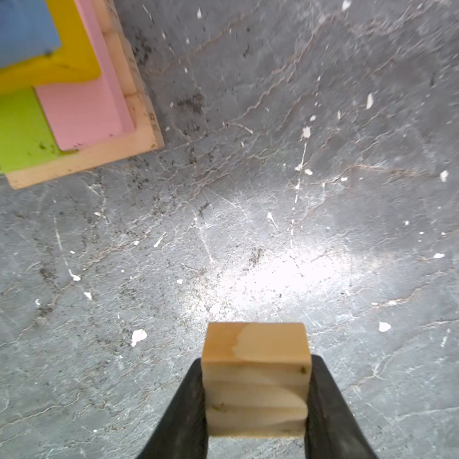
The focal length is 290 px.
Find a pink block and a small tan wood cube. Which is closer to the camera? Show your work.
Pink block: pixel (84, 107), depth ≈ 11.9 cm
Small tan wood cube: pixel (257, 361), depth ≈ 7.8 cm
Compare the depths: 7.8 < 11.9
Closer: small tan wood cube
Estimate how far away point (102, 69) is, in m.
0.117
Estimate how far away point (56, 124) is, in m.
0.120
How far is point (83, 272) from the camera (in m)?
0.169
